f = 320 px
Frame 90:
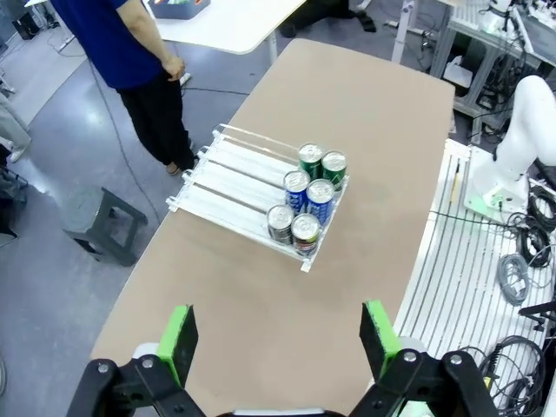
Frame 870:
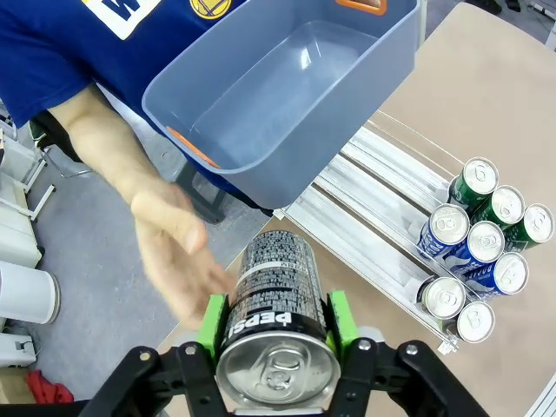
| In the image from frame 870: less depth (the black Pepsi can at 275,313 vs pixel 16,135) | The black Pepsi can at 275,313. |
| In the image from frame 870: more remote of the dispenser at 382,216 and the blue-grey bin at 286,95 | The dispenser. |
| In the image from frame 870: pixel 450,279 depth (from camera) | 13.1 inches. |
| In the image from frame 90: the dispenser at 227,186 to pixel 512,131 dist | 30.5 inches. |
